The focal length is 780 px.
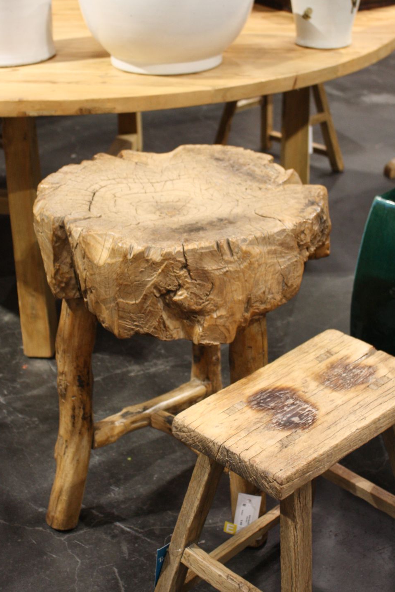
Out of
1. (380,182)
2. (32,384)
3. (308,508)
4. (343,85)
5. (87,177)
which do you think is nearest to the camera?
(308,508)

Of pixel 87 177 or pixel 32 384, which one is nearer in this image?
pixel 87 177

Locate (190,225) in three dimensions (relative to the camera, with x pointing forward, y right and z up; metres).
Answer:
(1.18, -0.01, 0.11)

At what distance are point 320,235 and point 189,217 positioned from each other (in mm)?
212

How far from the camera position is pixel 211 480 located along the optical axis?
115 cm

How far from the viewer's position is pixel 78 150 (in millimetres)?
3299

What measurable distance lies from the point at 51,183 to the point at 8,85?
329mm

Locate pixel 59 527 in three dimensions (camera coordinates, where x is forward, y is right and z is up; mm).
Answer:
(1473, -261, -437)

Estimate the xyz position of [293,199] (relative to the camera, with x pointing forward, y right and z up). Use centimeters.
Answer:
(126, 16, 16)

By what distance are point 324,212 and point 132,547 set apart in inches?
27.8

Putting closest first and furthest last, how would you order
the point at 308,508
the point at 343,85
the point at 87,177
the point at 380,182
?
the point at 308,508, the point at 87,177, the point at 380,182, the point at 343,85

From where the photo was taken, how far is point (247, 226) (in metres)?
1.16

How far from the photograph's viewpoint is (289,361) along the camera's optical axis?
3.97 ft

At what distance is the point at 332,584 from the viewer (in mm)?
1378

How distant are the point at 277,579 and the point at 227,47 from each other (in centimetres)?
114

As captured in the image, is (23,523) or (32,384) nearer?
(23,523)

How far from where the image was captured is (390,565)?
142 centimetres

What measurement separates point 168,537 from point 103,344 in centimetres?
76

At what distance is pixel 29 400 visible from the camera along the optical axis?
6.00ft

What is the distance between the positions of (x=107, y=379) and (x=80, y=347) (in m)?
0.55

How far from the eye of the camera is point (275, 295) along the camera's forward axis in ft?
3.89

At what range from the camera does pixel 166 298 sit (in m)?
1.14

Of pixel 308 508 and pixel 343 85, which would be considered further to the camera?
pixel 343 85
